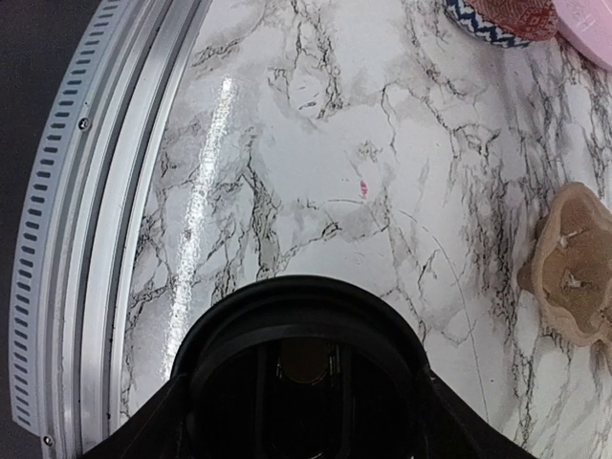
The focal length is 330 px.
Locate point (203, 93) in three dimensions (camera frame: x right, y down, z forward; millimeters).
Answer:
(-70, -98, 222)

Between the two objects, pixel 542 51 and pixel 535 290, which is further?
pixel 542 51

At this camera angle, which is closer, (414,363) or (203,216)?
(414,363)

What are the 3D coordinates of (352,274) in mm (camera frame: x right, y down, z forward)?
(35, 31, 209)

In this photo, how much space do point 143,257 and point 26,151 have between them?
0.16 m

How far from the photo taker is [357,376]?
96mm

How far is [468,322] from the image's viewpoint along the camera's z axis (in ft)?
0.68

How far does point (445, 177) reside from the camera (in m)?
0.22

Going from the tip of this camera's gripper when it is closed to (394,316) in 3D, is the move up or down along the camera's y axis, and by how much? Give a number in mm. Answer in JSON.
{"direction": "up", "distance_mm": 24}

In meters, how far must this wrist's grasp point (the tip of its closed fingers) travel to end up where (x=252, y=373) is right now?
0.02

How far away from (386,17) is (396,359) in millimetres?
264

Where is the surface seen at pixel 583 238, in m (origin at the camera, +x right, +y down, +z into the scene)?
(0.227, 0.009, 0.194)

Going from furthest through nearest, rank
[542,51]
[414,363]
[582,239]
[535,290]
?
1. [542,51]
2. [582,239]
3. [535,290]
4. [414,363]

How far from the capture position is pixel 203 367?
86mm

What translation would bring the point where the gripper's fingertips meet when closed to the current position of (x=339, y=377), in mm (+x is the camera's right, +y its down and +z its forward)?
(12, -5, 1)

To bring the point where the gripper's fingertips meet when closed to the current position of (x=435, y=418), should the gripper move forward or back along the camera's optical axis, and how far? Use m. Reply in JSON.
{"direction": "back", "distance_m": 0.020}

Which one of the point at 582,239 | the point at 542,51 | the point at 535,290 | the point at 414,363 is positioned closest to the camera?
the point at 414,363

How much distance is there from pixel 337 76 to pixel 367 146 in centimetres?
5.9

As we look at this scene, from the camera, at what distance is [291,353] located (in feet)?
0.33

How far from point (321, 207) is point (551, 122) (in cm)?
22.7

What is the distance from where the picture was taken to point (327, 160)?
217 mm

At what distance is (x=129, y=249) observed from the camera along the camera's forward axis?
0.689 feet

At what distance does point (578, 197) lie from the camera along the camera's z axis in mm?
175

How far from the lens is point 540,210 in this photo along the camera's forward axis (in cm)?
21.6

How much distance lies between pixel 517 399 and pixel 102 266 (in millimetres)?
336

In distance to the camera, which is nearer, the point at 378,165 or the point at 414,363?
the point at 414,363

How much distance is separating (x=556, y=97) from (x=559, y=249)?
14.6cm
